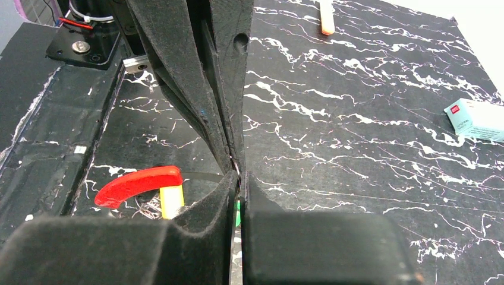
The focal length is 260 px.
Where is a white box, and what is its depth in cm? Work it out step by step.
Pixel: (476, 117)
Endpoints: (472, 136), (478, 102)
Apparent size = sqrt((478 - 472)^2 + (136 - 102)^2) = 35 px
Physical size ≈ 6.0 cm
Distance from the camera = focal length * physical size / apparent size = 260 * 6.0 / 35 = 44.6 cm
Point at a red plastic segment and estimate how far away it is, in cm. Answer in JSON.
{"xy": [145, 180], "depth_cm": 16.2}
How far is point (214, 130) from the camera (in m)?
0.140
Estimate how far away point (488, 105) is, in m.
0.435
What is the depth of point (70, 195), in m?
0.243
